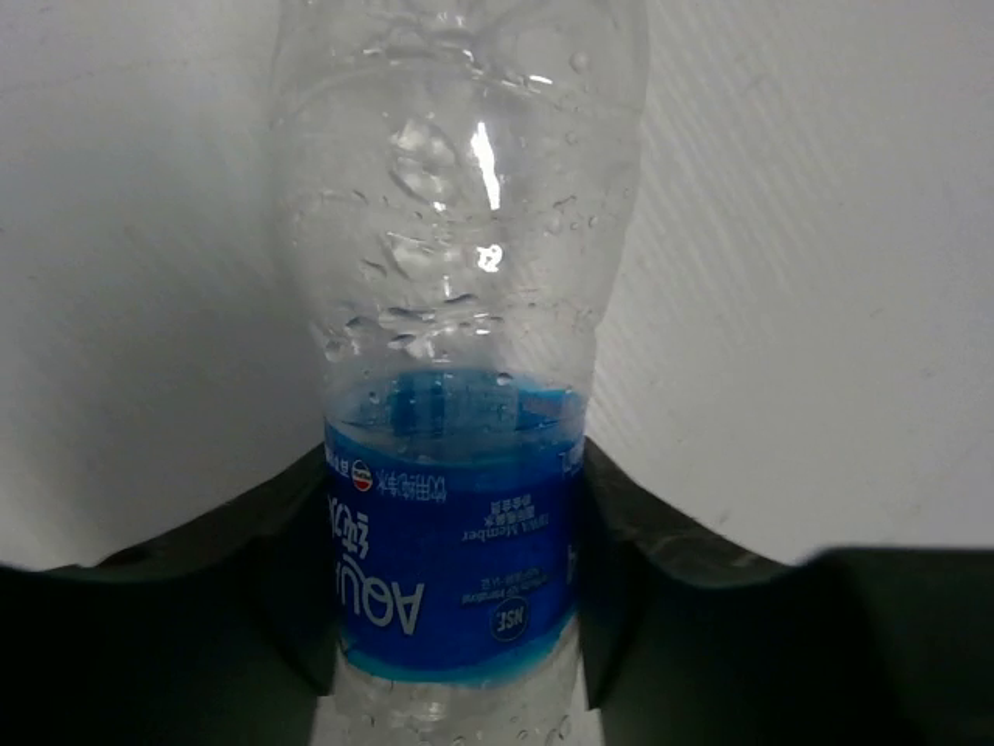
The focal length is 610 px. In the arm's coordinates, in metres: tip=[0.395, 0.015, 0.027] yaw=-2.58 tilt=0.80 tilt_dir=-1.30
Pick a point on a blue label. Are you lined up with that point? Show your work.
Blue label: at (457, 555)
Going straight down, the gripper lands at: (463, 447)
Offset right in the picture ~ -0.013 m
Offset up in the picture ~ -0.006 m
Picture right, in the arm's axes = (cos(yaw), sin(yaw)) = (cos(-2.58), sin(-2.58)) = (-0.846, -0.533)
Picture up, in the arm's axes = (-sin(yaw), cos(yaw)) = (0.533, -0.846)
Move = offset right * picture right + offset up * picture up = -0.013 * (-0.846, -0.533) + (-0.006) * (0.533, -0.846) = (0.008, 0.012) m
Target = tip + move = (0.395, 0.015) + (0.008, 0.012) = (0.403, 0.027) m
Distance to move = sqrt(0.008**2 + 0.012**2) = 0.014 m
Lined up (within 0.02 m)? 0.014 < 0.02, so yes
